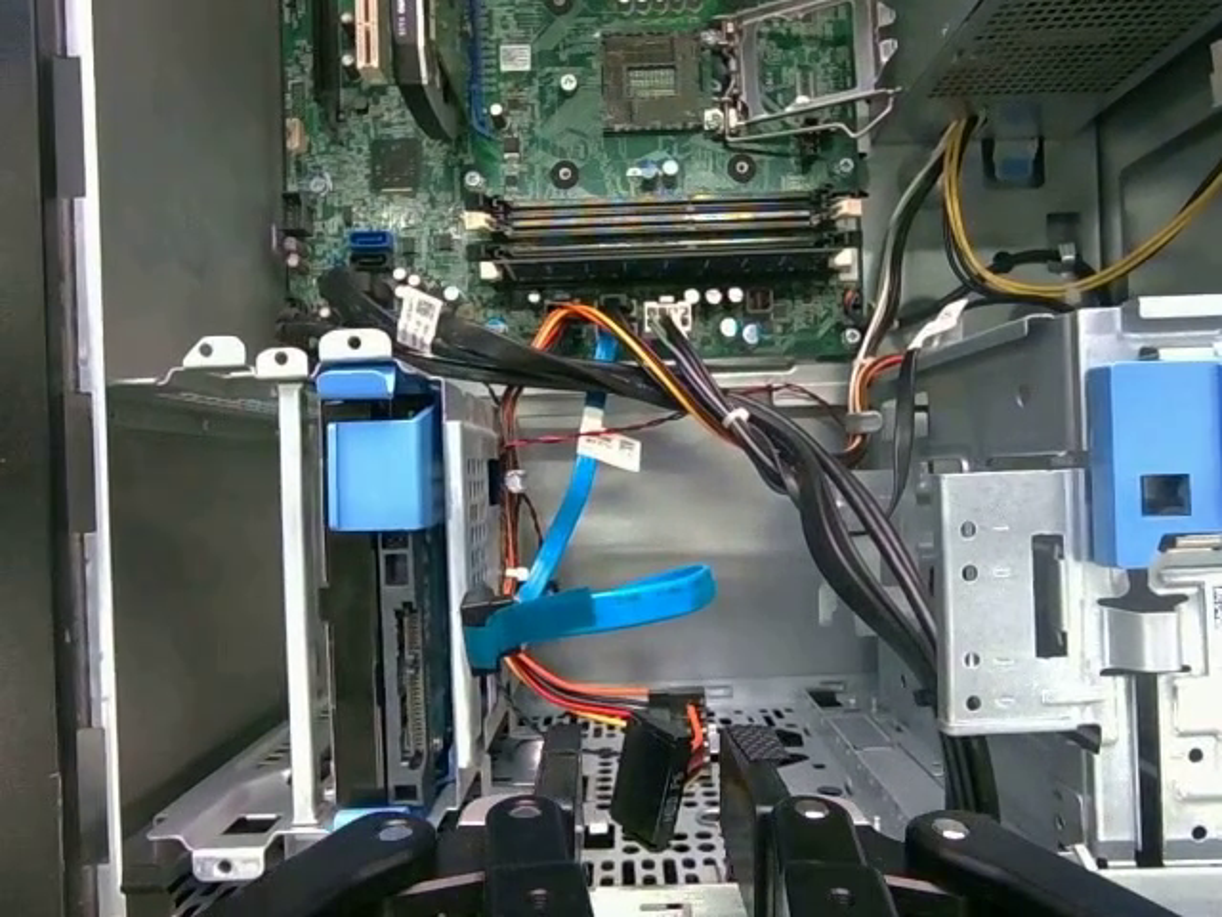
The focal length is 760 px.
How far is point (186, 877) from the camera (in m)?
0.177
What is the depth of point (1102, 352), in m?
0.173
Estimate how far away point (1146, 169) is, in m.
0.297
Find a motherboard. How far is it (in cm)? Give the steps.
Position in the image: (537, 153)
Edges: (287, 181), (863, 181)
Size in the image = 863 - 287 = 576 px
Physical size ≈ 24.4 cm
Depth = focal length * physical size / size in the image = 760 * 24.4 / 576 = 32.2 cm
